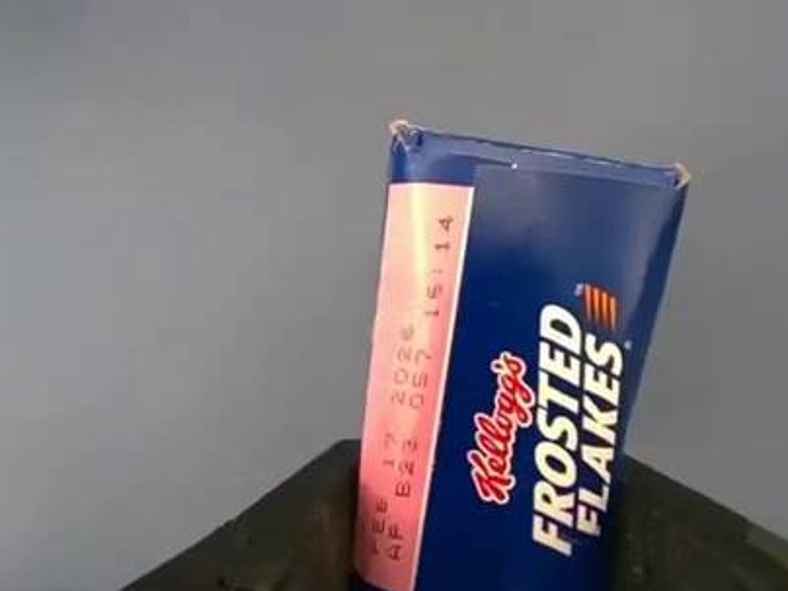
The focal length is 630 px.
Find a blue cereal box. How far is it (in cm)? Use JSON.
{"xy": [531, 231], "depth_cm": 8.3}
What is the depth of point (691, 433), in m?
0.218
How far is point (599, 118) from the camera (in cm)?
20.4
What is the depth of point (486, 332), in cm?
8.4
